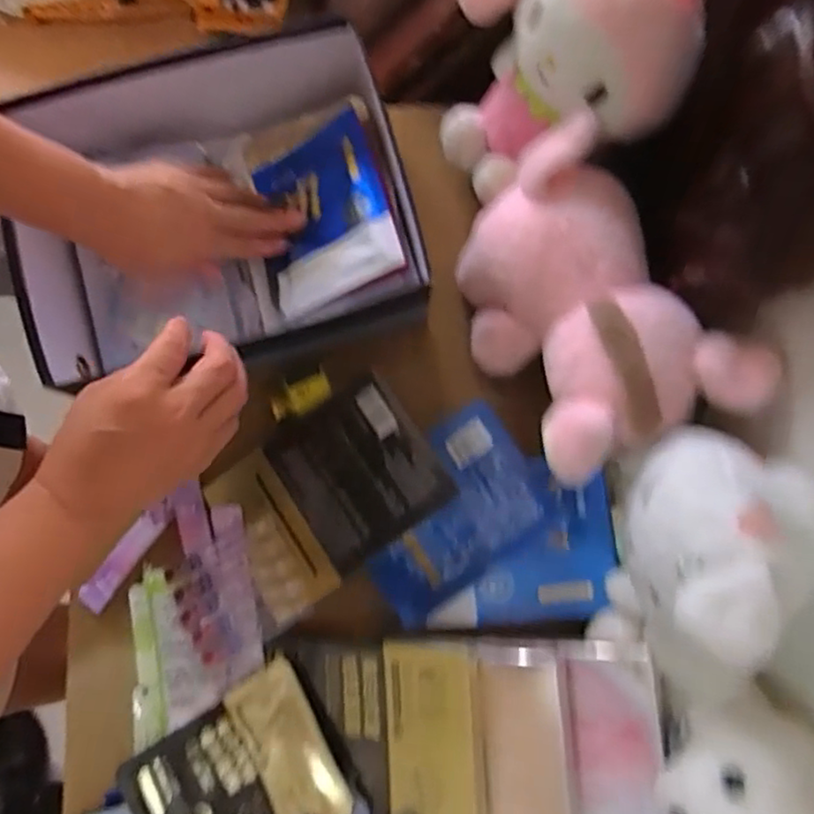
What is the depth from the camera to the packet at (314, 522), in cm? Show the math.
Opposite edges: (261, 622), (447, 472)
Actual size across the view ≈ 19.0 cm
Size in the image = sqrt((447 - 261)^2 + (622 - 472)^2) = 239 px
Focal length ≈ 660 px
Distance from the camera = focal length * actual size / size in the image = 660 * 19.0 / 239 = 52.5 cm
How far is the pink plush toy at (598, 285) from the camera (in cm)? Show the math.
Opposite edges: (540, 136), (751, 412)
Actual size across the view ≈ 26.1 cm
Size in the image = sqrt((751 - 540)^2 + (412 - 136)^2) = 347 px
Distance from the camera = focal length * actual size / size in the image = 660 * 26.1 / 347 = 49.6 cm
